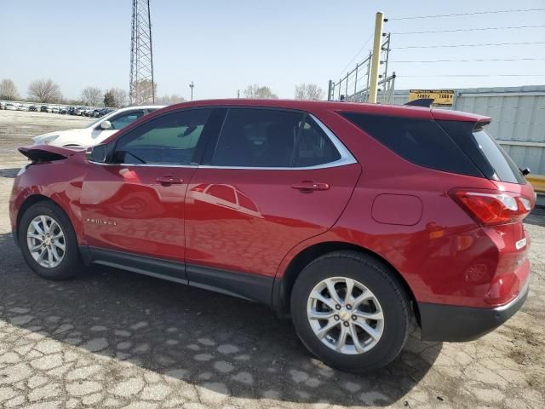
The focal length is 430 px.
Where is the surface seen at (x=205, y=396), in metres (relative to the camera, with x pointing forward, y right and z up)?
(2.47, -0.39, -1.11)

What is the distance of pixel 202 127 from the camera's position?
3.37 meters

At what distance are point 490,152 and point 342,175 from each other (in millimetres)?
908

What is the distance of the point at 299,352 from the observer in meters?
3.03

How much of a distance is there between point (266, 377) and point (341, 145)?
1.55 metres

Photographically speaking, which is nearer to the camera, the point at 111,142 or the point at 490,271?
the point at 490,271

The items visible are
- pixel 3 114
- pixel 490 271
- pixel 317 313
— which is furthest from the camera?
pixel 3 114

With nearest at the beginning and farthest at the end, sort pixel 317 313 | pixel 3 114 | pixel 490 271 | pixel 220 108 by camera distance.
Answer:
pixel 490 271 → pixel 317 313 → pixel 220 108 → pixel 3 114

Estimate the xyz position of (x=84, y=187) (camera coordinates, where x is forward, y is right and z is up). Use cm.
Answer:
(378, -165, 15)

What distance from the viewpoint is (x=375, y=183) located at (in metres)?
2.60

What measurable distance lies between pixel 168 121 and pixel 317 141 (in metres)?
1.39

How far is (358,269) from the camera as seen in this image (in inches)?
103

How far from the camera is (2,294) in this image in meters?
3.75

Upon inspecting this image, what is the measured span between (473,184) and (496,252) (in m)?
0.39

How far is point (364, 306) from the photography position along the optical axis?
8.89 feet

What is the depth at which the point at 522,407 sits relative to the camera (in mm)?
2510

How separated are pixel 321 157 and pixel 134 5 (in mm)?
51960

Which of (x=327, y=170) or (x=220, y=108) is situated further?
(x=220, y=108)

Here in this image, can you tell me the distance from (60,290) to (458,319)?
3.32 metres

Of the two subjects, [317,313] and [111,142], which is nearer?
[317,313]

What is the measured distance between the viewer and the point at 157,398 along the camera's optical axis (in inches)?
95.7

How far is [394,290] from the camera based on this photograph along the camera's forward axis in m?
2.55

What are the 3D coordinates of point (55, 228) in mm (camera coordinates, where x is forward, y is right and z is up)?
(4035, -2036, -228)
